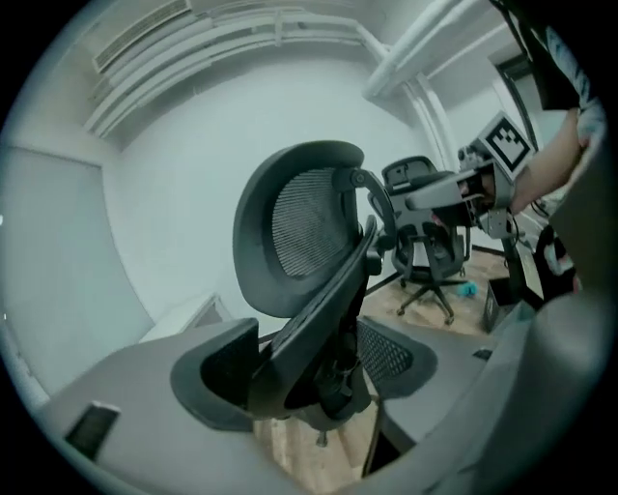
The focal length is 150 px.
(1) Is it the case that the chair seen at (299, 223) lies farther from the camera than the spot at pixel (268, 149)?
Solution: no
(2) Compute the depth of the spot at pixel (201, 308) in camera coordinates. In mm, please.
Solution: Looks like 885 mm.
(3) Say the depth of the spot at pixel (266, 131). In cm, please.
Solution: Roughly 100.4 cm.
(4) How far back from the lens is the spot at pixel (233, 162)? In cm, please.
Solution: 99.8 cm.
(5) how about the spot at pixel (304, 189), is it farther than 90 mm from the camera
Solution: yes
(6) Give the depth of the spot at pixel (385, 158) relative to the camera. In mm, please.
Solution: Estimated at 1214 mm.
